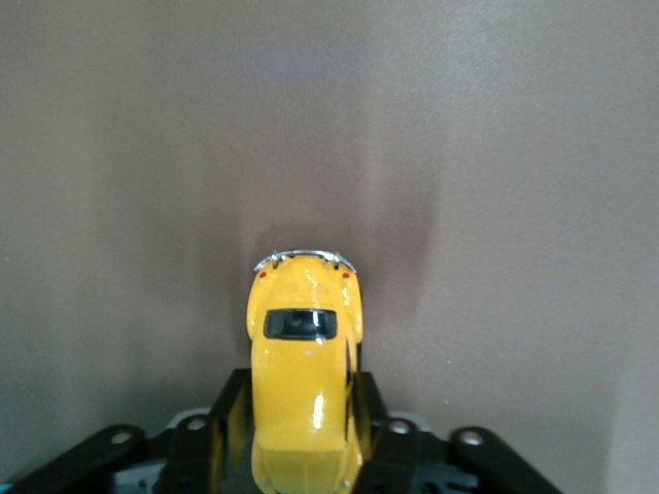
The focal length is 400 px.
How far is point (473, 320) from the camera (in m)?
0.170
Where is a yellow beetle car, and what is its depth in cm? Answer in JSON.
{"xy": [305, 295], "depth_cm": 14.1}
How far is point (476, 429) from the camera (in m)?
0.112
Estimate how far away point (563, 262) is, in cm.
16.4
